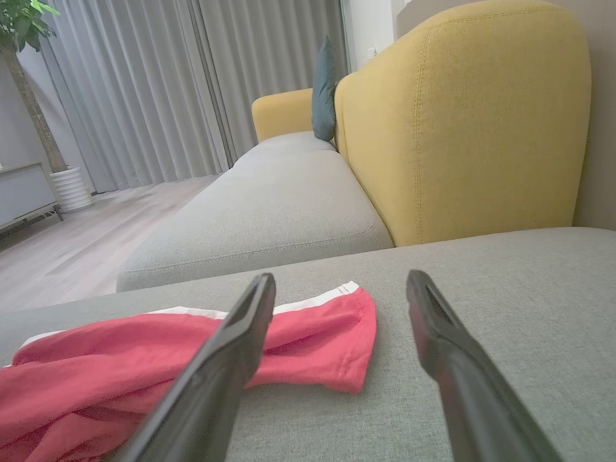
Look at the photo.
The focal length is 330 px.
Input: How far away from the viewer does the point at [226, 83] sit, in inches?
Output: 137.1 in
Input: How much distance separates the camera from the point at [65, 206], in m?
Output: 3.071 m
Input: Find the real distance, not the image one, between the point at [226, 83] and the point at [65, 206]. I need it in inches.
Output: 74.3 in
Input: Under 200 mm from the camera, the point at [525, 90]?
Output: No
